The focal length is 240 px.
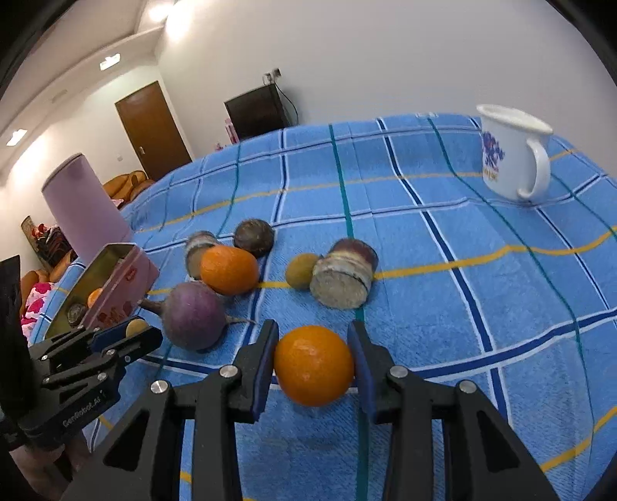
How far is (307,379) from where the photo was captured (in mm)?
86

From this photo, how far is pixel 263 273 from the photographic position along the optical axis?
198 millimetres

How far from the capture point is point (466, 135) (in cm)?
24.8

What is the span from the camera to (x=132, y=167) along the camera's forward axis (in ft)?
9.785

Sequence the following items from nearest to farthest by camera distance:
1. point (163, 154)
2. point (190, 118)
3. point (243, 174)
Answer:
point (243, 174)
point (190, 118)
point (163, 154)

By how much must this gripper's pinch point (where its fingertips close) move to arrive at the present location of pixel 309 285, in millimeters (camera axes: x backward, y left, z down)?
(-41, 3, -22)

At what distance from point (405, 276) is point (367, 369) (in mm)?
102

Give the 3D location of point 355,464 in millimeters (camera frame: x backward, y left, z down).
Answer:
(-84, -22, 98)

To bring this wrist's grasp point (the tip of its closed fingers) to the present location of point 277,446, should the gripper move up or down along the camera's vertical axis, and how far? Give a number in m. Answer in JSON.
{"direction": "down", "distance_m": 0.060}

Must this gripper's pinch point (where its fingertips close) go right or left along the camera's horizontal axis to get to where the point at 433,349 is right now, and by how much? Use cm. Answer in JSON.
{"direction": "right", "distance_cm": 7.0}

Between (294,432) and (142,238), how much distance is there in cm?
40.2

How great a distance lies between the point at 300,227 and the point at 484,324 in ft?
0.600

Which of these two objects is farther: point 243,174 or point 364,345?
point 243,174

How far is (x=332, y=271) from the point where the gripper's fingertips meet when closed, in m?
0.036

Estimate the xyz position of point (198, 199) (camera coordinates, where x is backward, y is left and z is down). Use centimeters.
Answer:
(-34.3, 18.2, -10.8)

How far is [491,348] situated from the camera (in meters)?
0.103

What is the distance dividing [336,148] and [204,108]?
3.086 metres

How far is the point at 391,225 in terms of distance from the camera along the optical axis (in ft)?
0.668

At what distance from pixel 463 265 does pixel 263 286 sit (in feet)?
0.514

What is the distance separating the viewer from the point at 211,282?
16.7cm

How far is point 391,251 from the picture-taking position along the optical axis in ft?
0.594

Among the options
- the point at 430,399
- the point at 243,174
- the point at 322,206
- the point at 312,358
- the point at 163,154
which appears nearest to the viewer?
the point at 430,399

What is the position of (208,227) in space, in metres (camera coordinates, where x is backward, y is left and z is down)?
(-0.292, 0.136, -0.051)

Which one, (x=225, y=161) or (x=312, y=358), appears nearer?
(x=312, y=358)

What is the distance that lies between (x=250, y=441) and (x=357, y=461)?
2.31 inches

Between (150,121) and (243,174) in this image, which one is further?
(150,121)

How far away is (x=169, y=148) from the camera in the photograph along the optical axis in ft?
10.877
